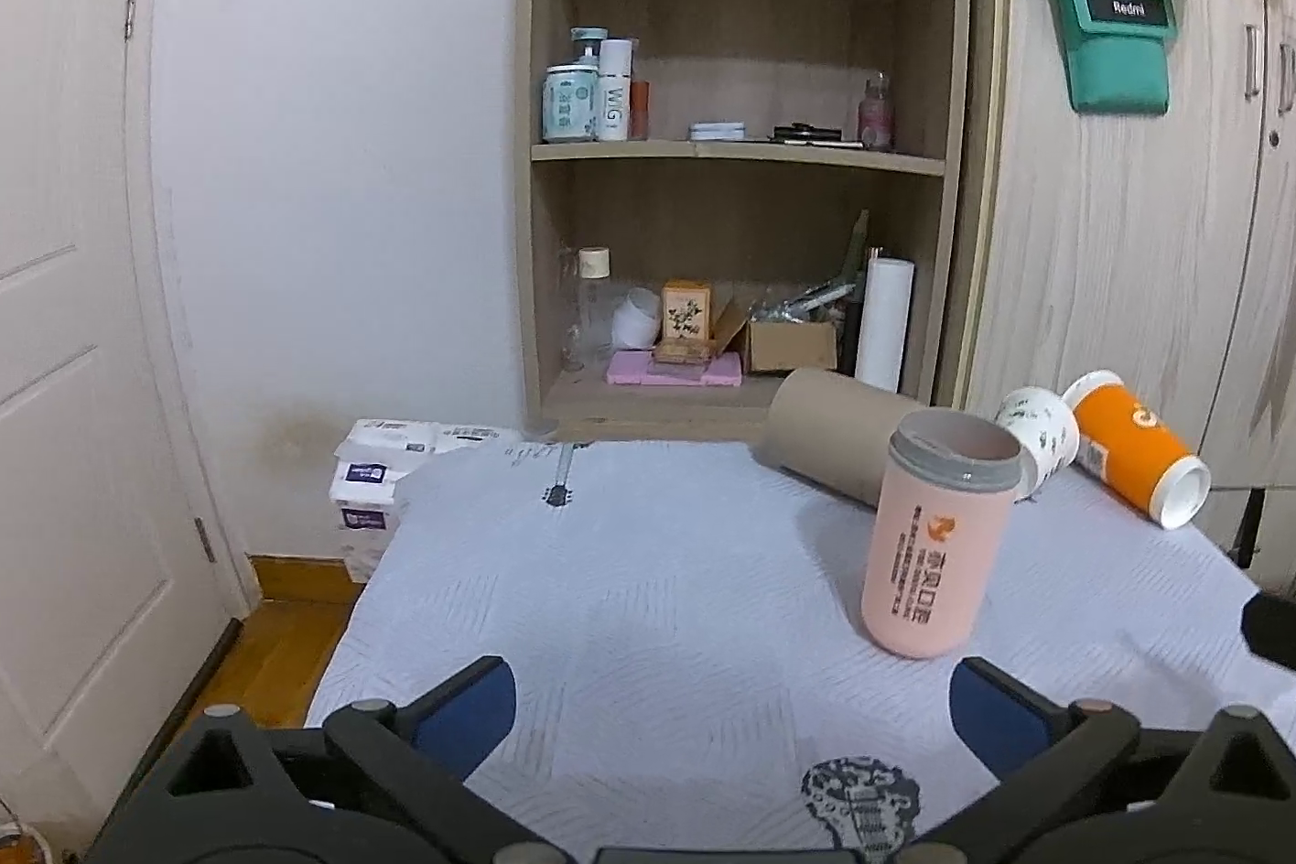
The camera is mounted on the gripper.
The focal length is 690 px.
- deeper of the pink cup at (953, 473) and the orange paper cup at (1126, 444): The orange paper cup.
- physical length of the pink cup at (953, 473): 12.1 centimeters.
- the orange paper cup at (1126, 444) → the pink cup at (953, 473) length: 30.5 centimeters.
